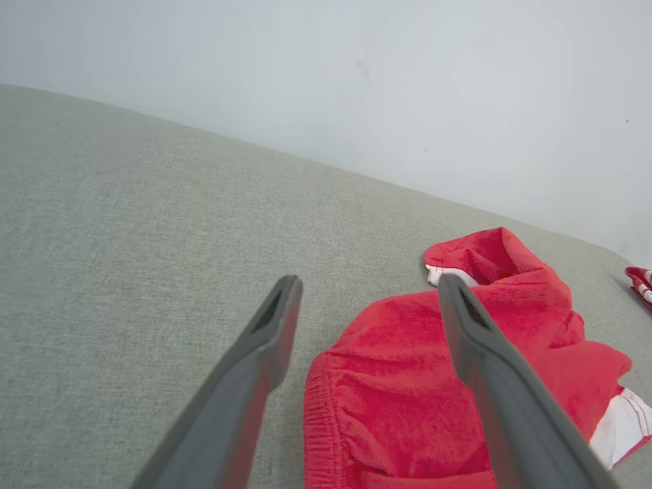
<question>So which is further, the spot at pixel (548, 180) or the spot at pixel (61, 330)? Answer in JSON.</question>
<answer>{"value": "spot at pixel (548, 180)"}</answer>
<question>So which is further, the spot at pixel (143, 12) or the spot at pixel (77, 267)? Answer in JSON.</question>
<answer>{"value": "spot at pixel (143, 12)"}</answer>
<question>So which is further, the spot at pixel (539, 427) or the spot at pixel (272, 156)? Answer in JSON.</question>
<answer>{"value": "spot at pixel (272, 156)"}</answer>
<question>Guess how far the spot at pixel (446, 190) is from the lens. Report lengths in centimeters. Answer in JSON.</question>
<answer>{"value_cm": 68.4}</answer>
<question>How much is the distance from the spot at pixel (143, 12) to the spot at pixel (61, 330)? Report lengths in centimeters. Answer in JSON.</question>
<answer>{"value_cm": 46.2}</answer>
